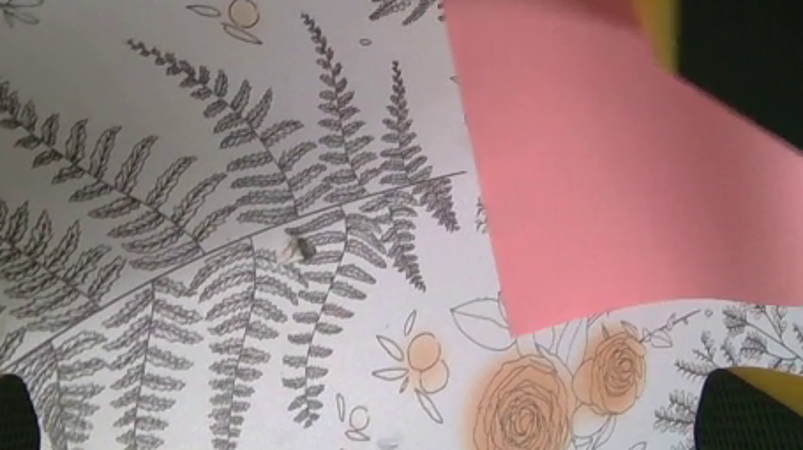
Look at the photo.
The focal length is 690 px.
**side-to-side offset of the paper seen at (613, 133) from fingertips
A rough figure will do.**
Approximately 3 inches to the right.

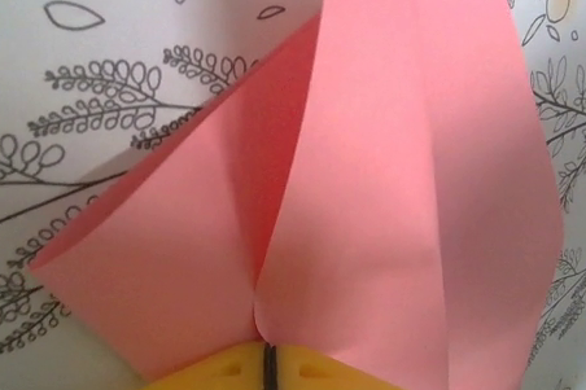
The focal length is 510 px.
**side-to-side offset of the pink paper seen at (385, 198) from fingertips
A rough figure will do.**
Approximately 1 inch to the right.

